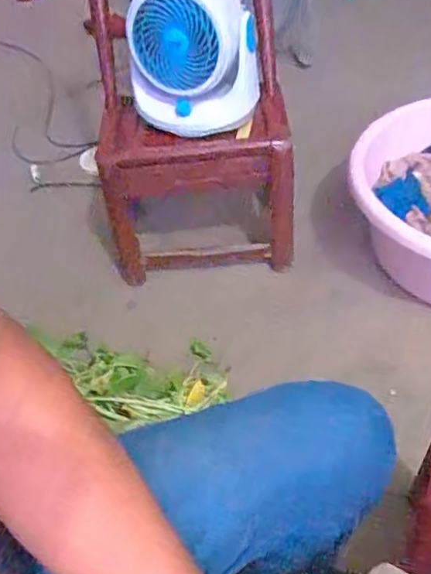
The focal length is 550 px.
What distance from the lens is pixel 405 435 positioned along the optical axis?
0.923 m

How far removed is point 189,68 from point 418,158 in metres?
0.540

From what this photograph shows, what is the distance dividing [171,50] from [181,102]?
3.56 inches

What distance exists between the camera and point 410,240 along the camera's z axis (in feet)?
3.099

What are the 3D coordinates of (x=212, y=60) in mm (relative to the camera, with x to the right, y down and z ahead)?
(-5, -357, 907)

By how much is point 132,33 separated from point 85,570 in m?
0.864

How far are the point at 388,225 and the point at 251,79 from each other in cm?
33.9

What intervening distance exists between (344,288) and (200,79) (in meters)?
0.462

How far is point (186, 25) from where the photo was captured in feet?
2.867

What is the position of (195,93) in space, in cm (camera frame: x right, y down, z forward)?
(-3.4, -33.0, 97.5)

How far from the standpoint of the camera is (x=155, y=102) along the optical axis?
102.6cm

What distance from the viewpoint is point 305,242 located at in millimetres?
1099

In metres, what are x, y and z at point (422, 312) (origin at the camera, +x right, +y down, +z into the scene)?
(0.390, 0.050, 1.032)

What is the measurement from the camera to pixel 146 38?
942 mm

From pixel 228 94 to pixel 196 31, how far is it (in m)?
0.129

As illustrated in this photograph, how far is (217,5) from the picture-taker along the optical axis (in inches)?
35.79

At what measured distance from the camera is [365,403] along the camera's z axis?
0.417 metres

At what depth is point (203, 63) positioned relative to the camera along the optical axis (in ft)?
2.995
